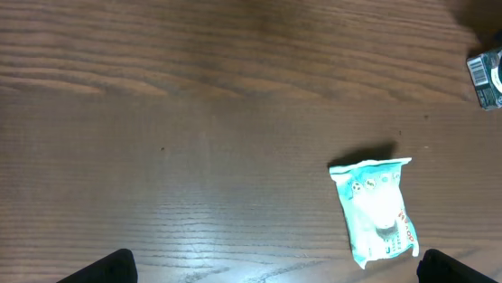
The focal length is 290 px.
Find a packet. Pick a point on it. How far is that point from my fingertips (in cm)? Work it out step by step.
Where the fingertips would meet: at (272, 267), depth: about 9.5 cm
Packet: at (379, 225), depth: about 32.0 cm
Forward = object depth - fingertip depth = 32.0 - 9.5 = 22.5 cm
Right of the fingertips: about 11.6 cm
Down from the fingertips: about 3.4 cm
Distance = sqrt(forward^2 + right^2 + down^2) = sqrt(22.5^2 + 11.6^2 + 3.4^2) = 25.5 cm
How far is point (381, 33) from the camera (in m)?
0.329
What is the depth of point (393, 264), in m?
0.347
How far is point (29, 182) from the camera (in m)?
0.281
